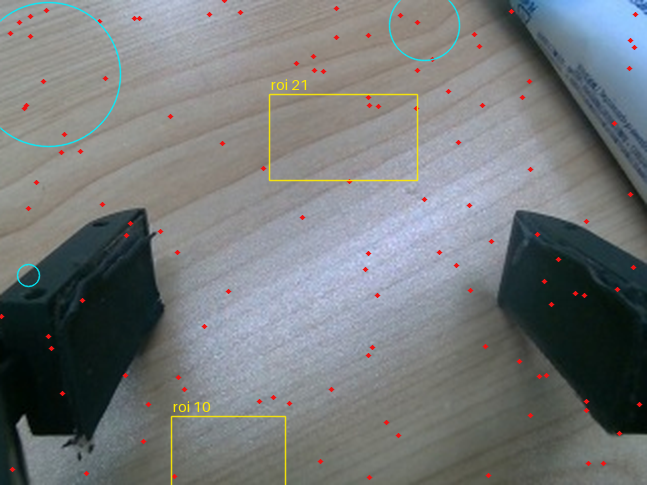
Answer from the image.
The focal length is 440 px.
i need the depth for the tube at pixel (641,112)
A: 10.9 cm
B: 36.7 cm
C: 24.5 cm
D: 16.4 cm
A
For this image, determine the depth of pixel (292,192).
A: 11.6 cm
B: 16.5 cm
A
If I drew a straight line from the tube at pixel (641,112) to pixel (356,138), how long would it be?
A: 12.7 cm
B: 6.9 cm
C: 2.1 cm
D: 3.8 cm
B
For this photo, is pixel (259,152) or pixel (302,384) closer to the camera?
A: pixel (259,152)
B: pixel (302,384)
B
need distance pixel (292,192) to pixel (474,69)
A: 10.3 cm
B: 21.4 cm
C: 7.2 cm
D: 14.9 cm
C
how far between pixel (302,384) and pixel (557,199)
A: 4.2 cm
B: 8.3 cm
B
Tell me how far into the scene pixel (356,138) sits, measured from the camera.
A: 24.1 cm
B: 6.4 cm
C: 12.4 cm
C
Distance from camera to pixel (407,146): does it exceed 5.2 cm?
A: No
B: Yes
B
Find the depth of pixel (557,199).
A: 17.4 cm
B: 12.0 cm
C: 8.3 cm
B
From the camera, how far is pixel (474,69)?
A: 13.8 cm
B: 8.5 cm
A
